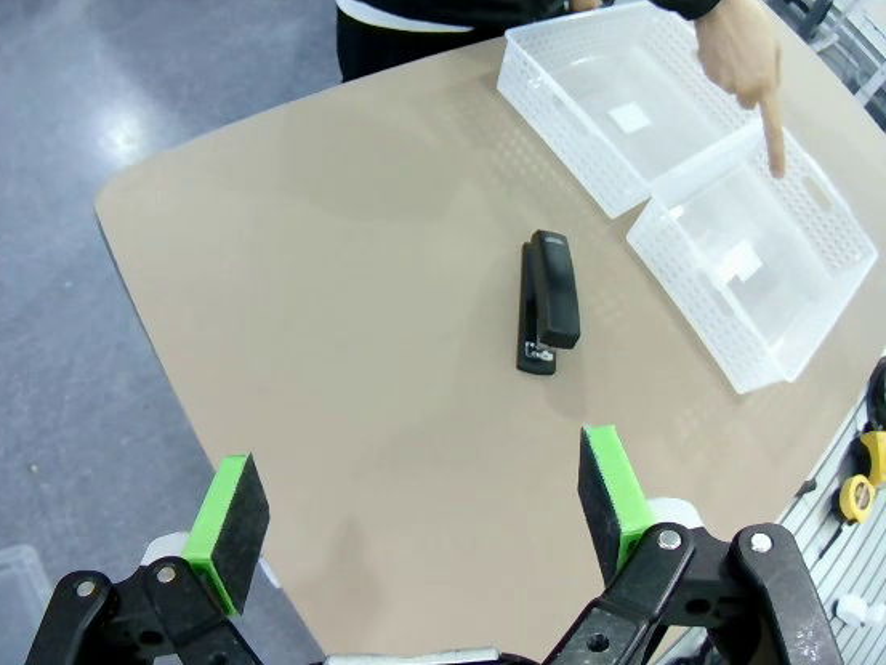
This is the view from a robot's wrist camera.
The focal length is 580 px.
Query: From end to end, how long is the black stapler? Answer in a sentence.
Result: The longest side of the black stapler is approximately 11.8 cm.
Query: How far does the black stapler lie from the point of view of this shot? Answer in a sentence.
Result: The distance between the lens and the black stapler is 42.6 cm.
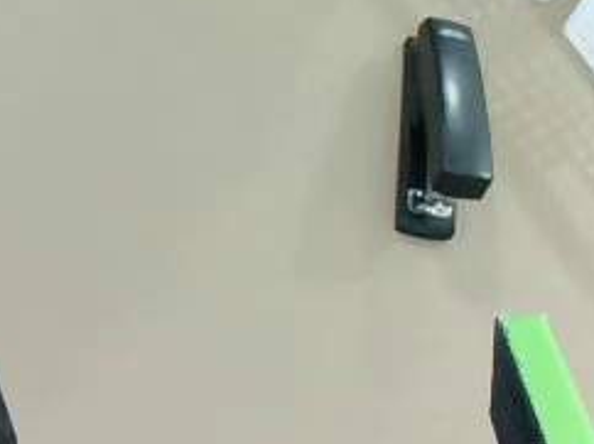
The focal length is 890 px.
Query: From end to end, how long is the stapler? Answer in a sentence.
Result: The longest side of the stapler is approximately 11.9 cm.
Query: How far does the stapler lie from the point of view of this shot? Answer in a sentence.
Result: The distance between the lens and the stapler is 42.7 cm.
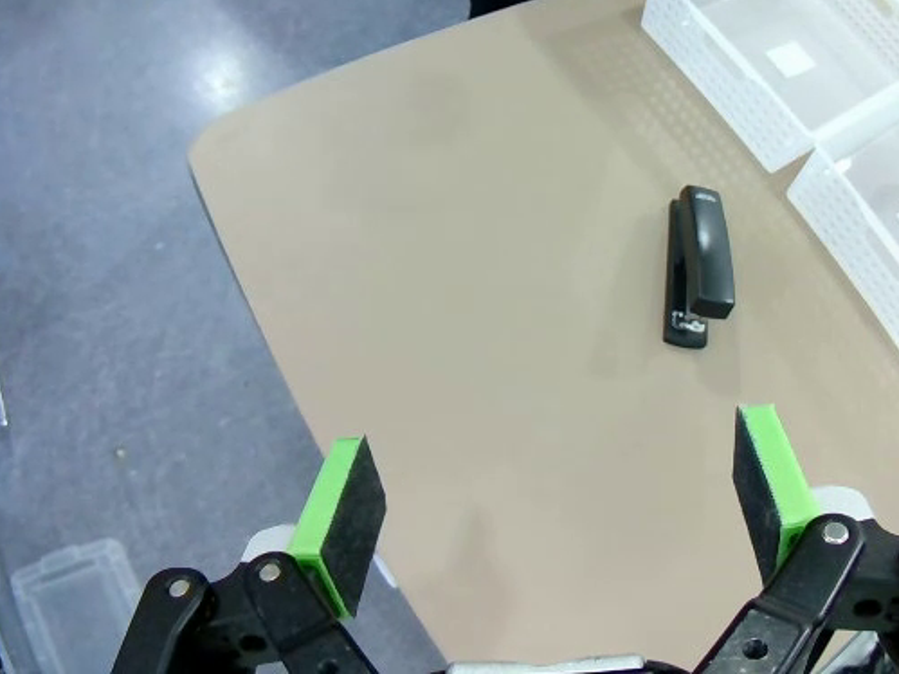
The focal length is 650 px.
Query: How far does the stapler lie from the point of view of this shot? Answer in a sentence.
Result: The distance between the lens and the stapler is 42.8 cm.
